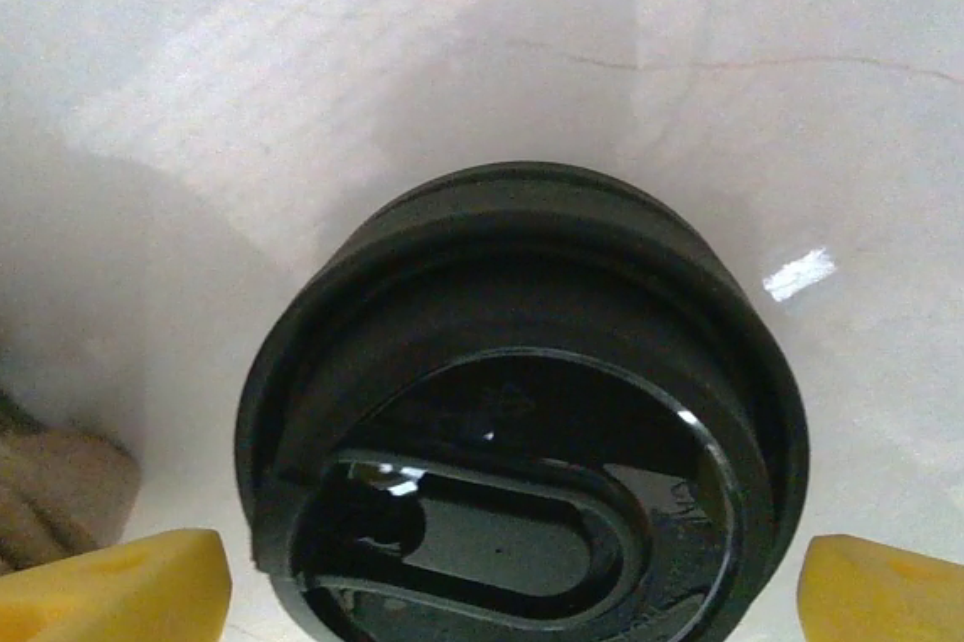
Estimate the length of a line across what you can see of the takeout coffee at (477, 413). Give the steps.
Actual size: about 8.0 cm
Opposite edges: (304, 288), (746, 609)
Size in the image = sqrt((746 - 304)^2 + (609 - 288)^2) = 546 px
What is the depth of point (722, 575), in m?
0.094
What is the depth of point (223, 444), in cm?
14.0
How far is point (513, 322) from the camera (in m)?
0.083
